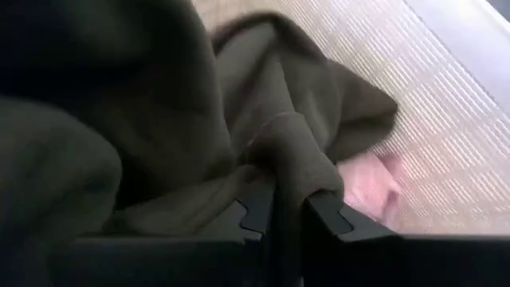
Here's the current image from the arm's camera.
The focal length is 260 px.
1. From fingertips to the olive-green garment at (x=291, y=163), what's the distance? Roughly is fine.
Roughly 2 cm.
